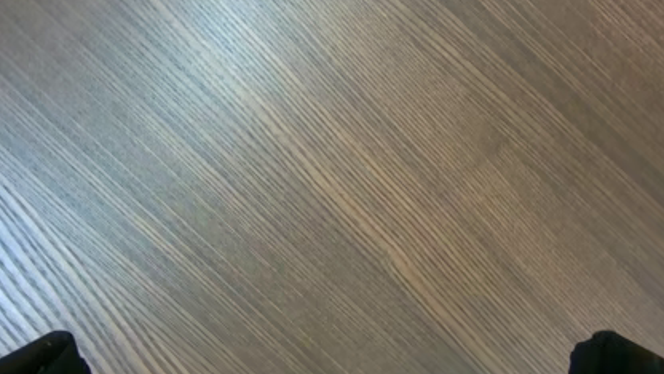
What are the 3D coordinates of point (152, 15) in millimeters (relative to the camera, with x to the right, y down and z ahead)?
(-102, -97, 292)

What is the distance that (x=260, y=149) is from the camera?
0.293m

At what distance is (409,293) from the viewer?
29.5cm

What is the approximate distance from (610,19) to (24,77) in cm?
33.7

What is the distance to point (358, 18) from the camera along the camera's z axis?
0.964 feet

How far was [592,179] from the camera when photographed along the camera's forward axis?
0.296 meters

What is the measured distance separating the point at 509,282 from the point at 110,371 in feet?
0.758

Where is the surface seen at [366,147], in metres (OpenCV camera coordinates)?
(0.020, -0.022, 0.294)

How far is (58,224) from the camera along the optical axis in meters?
0.291

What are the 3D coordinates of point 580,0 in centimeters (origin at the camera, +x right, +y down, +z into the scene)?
(14.4, -10.8, 29.6)

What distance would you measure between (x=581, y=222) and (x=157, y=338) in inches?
9.86

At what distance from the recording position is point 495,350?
29.6cm

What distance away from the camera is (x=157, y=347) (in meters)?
0.293

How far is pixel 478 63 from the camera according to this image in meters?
0.295

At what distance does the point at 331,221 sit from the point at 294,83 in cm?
8.0

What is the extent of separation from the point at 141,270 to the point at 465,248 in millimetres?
183

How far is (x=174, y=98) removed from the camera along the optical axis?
292 mm

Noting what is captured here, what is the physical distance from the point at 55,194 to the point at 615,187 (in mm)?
319
